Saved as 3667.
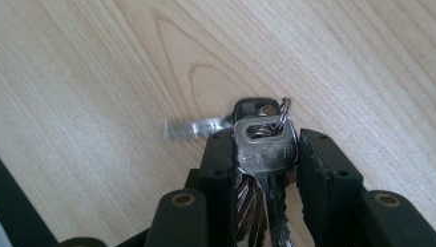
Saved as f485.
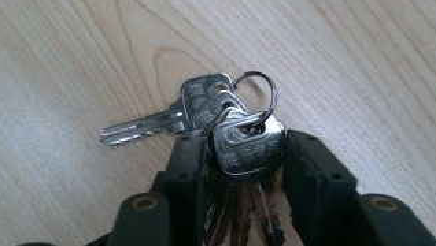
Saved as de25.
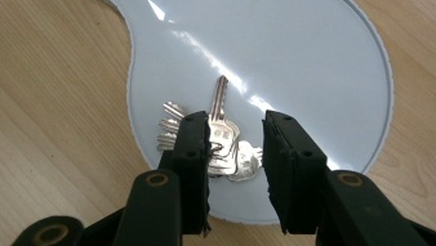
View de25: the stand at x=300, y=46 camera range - 185mm.
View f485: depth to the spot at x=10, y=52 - 116mm.
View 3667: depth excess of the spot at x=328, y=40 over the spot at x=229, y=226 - 49mm.
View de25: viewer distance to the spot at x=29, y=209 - 194mm.
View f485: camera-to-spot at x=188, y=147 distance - 82mm.
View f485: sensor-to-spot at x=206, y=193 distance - 84mm.
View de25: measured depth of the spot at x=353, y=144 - 177mm.
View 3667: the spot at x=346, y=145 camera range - 120mm.
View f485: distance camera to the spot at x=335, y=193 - 68mm.
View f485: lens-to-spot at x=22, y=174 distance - 113mm.
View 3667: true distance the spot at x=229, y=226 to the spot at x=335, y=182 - 29mm.
